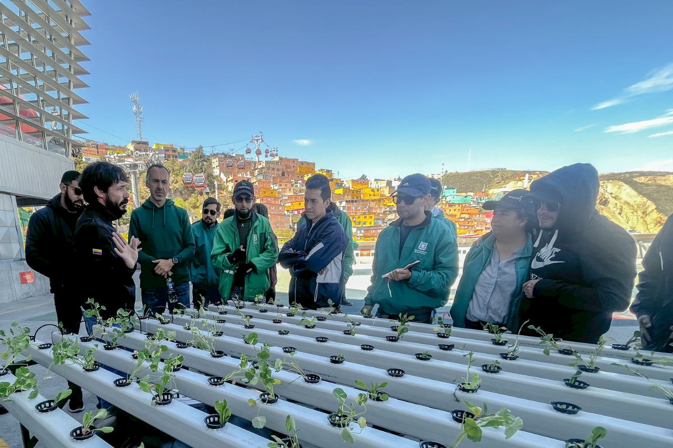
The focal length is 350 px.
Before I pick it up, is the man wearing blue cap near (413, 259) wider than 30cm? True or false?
true
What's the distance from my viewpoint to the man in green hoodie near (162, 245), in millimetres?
approx. 2619mm
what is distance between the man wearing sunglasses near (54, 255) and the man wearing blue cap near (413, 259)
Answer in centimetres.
approx. 250.7cm
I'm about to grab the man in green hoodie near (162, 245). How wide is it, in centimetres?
approx. 47.3cm
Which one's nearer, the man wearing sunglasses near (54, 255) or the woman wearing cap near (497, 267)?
the woman wearing cap
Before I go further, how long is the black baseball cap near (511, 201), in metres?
approx. 0.260m
